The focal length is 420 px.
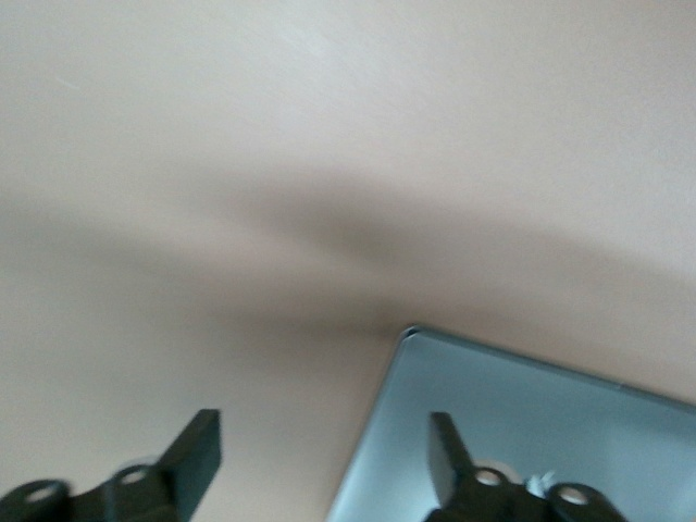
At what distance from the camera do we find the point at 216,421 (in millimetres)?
154

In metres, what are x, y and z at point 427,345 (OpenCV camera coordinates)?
(0.057, 0.059, 0.312)

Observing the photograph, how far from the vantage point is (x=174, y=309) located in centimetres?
30.2

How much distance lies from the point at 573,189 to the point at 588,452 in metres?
0.22

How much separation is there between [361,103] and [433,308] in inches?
5.90

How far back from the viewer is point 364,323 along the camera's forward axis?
31.1 centimetres

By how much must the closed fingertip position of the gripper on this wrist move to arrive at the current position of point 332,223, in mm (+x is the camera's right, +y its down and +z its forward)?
(-3, -91, 122)

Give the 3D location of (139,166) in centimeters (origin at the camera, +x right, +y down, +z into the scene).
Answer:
(-13.6, -6.4, 27.0)

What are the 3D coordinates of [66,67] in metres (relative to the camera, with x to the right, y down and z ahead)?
(-0.170, -0.118, 0.250)

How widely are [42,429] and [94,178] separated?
0.21 m

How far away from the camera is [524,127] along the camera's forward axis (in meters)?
0.27

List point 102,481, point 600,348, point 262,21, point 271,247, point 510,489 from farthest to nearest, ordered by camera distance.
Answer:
point 102,481
point 600,348
point 271,247
point 262,21
point 510,489

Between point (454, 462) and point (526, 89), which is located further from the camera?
point (526, 89)

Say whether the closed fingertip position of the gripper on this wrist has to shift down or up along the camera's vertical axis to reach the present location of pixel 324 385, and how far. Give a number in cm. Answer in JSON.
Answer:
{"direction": "down", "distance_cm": 3.0}

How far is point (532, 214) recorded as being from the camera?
0.29m

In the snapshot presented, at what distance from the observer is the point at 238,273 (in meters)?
0.29

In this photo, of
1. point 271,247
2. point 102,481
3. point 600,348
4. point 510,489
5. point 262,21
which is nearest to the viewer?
point 510,489

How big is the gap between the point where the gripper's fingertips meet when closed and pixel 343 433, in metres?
0.19

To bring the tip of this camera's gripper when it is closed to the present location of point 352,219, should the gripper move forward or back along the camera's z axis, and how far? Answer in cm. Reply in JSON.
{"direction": "forward", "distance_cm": 12.1}

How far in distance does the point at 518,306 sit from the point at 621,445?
0.16m

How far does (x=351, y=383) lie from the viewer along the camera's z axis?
32.6 cm

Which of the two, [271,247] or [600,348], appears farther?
[600,348]

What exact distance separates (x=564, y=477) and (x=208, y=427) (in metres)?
0.34

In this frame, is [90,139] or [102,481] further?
[102,481]

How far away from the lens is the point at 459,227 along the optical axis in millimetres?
290

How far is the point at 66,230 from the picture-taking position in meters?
0.28

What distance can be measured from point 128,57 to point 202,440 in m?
0.23
